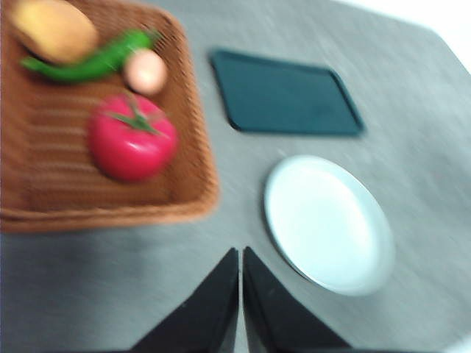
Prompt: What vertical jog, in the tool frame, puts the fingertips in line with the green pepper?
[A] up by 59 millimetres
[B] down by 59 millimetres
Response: [A] up by 59 millimetres

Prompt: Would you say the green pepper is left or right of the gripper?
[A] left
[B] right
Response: [A] left

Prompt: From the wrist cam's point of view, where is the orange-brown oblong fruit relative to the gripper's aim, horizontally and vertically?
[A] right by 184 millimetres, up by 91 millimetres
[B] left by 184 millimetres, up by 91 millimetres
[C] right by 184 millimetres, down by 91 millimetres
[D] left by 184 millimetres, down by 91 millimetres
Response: [B] left by 184 millimetres, up by 91 millimetres

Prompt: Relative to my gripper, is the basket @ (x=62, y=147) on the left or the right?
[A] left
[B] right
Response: [A] left

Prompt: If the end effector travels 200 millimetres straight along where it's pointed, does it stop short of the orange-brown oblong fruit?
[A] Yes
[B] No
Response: [A] Yes

